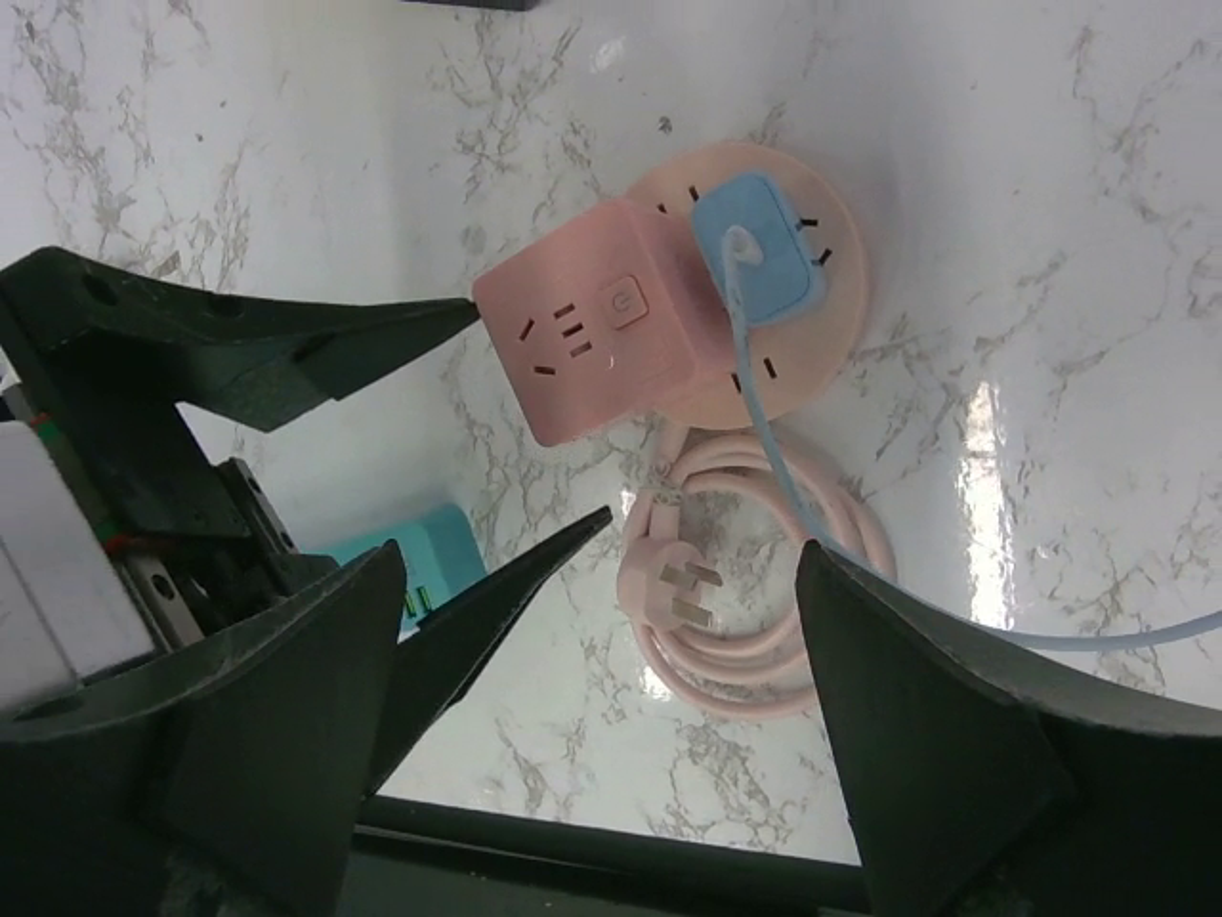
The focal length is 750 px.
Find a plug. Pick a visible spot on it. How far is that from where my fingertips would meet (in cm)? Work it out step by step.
Where the fingertips would meet: at (597, 564), depth: about 14.9 cm
Plug: at (663, 574), depth: about 32.1 cm
Forward = object depth - fingertip depth = 32.1 - 14.9 = 17.2 cm
Right of the fingertips: about 2.6 cm
Down from the fingertips: about 2.8 cm
Distance = sqrt(forward^2 + right^2 + down^2) = sqrt(17.2^2 + 2.6^2 + 2.8^2) = 17.6 cm
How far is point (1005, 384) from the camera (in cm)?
26.3
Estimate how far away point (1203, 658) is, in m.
0.254
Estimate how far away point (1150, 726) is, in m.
0.061
